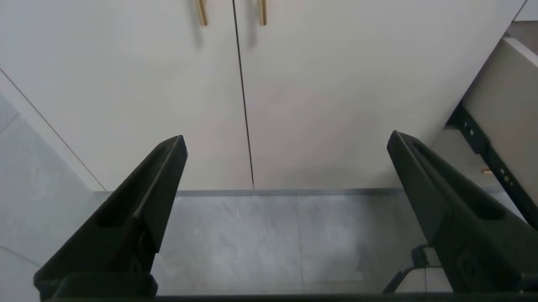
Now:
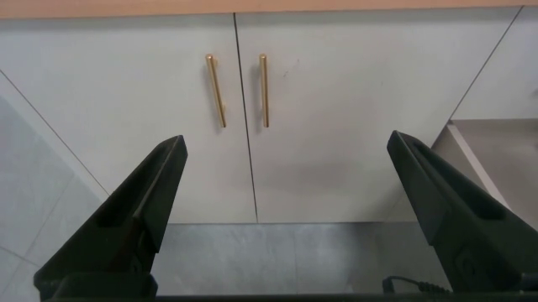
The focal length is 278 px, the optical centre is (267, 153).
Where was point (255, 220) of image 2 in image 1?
[250, 186]
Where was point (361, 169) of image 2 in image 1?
[382, 106]
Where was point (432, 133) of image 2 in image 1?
[480, 45]
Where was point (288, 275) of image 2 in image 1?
[291, 252]
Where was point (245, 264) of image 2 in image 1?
[239, 240]
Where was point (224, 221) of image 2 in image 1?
[212, 185]
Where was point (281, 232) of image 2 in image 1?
[281, 204]
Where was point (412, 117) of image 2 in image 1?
[457, 16]
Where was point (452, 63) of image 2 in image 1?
out of view
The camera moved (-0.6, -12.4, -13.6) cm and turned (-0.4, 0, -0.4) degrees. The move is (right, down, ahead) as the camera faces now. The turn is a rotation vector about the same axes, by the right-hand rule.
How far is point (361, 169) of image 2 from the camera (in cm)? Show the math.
In image 1: (382, 106)
Lens distortion: small
Without the rotation = (382, 106) rotated by (0.4, 0, 0.4) degrees = (382, 105)
Shift in y = 105 - 169 = -64 px
Pixels from centre = 105 - 153 = -48 px
Depth = (focal length · move down - pixels from centre · move ahead) / shift = (278 · (-12.4) - (-48) · (-13.6)) / (-64) = (-3447.2 - 652.8) / (-64) = -4100 / (-64) = 64.1 cm
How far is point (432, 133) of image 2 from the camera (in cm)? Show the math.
In image 1: (480, 45)
Lens distortion: small
Without the rotation = (480, 45) rotated by (0.4, 0, 0.4) degrees = (481, 44)
Shift in y = 44 - 133 = -89 px
Pixels from centre = 44 - 153 = -109 px
Depth = (focal length · move down - pixels from centre · move ahead) / shift = (278 · (-12.4) - (-109) · (-13.6)) / (-89) = (-3447.2 - 1482.4) / (-89) = -4929.6 / (-89) = 55.4 cm
